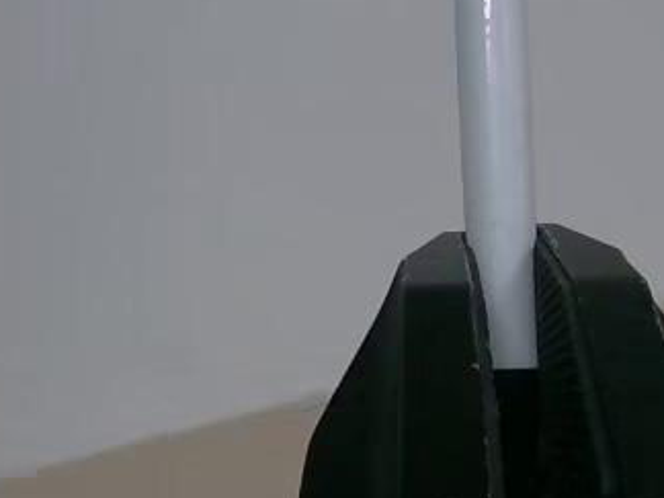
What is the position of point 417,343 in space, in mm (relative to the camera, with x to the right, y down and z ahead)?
(7, 8, 69)

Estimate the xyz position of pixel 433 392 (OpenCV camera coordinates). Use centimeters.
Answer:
(0.8, 1.1, 6.4)

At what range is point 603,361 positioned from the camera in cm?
6.5

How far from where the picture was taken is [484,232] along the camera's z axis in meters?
0.09

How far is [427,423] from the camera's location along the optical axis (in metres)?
0.06

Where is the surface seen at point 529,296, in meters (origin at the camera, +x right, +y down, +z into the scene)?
(0.021, 0.005, 0.085)

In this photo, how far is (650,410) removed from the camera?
2.42 inches

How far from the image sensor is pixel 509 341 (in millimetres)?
83

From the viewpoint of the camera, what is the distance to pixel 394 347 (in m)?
0.07

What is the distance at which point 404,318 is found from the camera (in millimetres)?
71

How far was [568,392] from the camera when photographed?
6.8 cm

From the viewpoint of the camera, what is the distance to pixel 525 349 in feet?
0.27
